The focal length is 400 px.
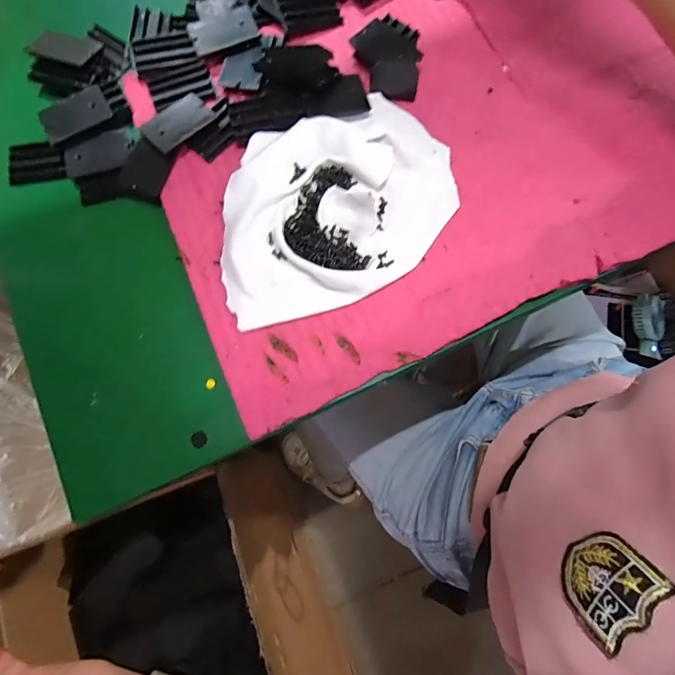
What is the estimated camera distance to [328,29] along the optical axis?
35.6cm

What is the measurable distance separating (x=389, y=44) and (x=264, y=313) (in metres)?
0.249

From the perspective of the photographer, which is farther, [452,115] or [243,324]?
[452,115]

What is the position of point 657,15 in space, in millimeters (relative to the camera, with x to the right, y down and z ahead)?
(232, -234, 291)

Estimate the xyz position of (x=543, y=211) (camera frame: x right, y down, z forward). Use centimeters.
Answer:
(16.4, -10.0, 31.9)

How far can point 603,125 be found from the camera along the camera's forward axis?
334 mm

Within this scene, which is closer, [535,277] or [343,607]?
[535,277]

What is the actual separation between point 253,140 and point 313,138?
0.155 ft

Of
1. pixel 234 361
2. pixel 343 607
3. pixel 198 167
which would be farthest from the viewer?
pixel 343 607

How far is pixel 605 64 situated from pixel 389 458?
1.474 feet

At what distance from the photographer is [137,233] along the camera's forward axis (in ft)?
1.122

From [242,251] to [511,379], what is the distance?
350mm

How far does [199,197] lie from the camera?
0.320 meters

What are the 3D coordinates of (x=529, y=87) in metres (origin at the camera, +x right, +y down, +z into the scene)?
(0.164, -0.213, 0.342)

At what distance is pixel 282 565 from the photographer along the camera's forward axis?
664 millimetres

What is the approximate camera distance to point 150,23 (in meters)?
0.361

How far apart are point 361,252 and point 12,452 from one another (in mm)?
694

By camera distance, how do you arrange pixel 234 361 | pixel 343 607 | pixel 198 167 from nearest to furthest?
1. pixel 234 361
2. pixel 198 167
3. pixel 343 607

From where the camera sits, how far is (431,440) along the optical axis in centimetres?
49.7

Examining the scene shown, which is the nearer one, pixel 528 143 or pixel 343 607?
pixel 528 143

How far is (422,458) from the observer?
1.606 ft

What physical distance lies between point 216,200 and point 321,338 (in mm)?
141

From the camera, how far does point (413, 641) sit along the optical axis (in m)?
0.939
